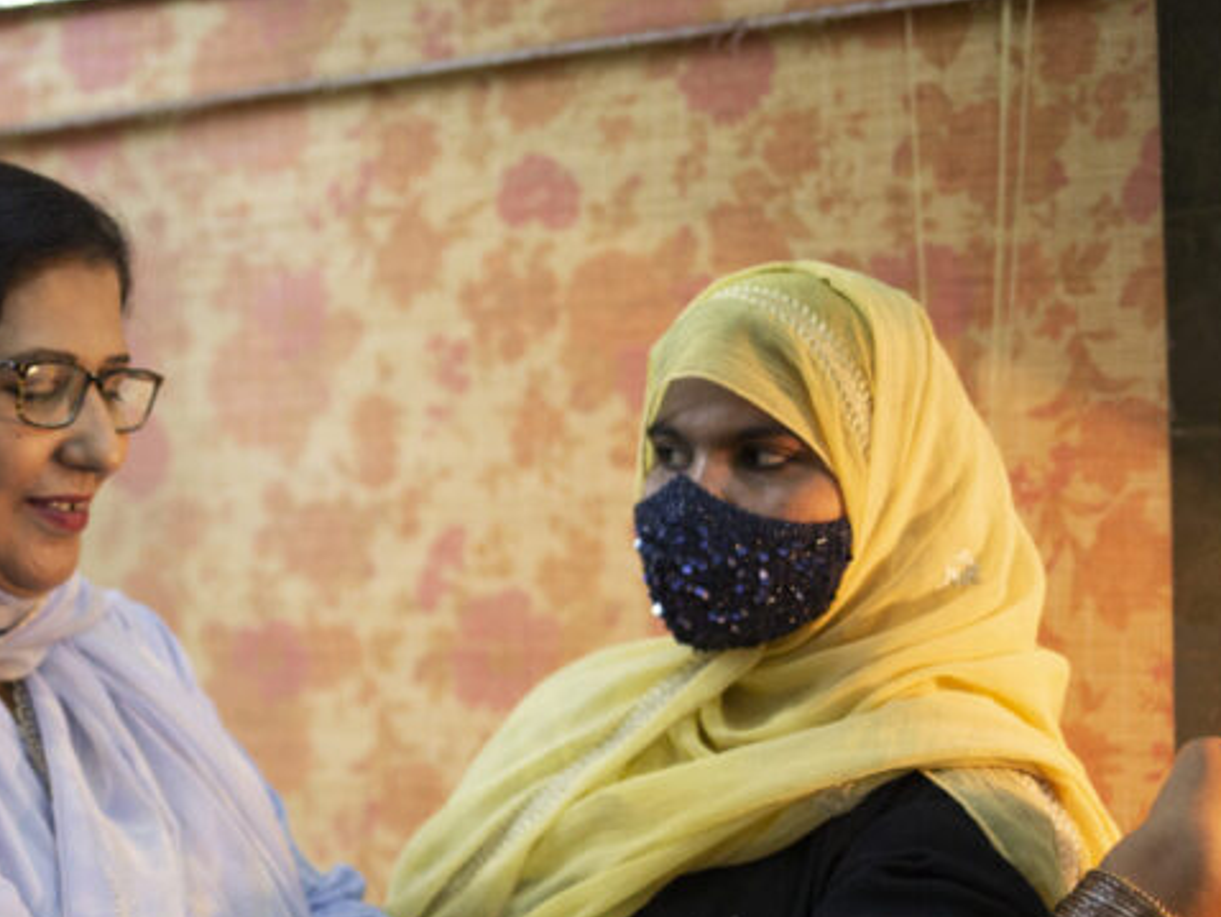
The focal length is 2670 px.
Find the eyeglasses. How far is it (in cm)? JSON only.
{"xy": [72, 389], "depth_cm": 183.1}
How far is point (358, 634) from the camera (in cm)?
224.9
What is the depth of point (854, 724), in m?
1.717
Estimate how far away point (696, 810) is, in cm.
176.7
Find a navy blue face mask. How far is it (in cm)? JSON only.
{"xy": [734, 568], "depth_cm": 173.6}
